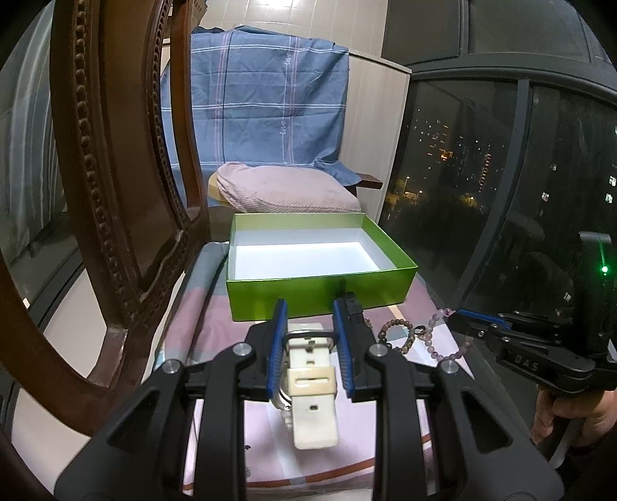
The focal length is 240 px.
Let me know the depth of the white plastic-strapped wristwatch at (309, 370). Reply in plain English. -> I'd say 0.090 m.
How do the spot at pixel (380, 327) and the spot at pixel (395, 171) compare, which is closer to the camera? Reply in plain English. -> The spot at pixel (380, 327) is nearer the lens.
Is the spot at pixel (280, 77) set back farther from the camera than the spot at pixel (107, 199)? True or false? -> true
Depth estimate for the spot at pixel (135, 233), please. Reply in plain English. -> Depth: 0.186 m.
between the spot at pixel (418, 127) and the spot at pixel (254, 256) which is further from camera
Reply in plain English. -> The spot at pixel (418, 127).
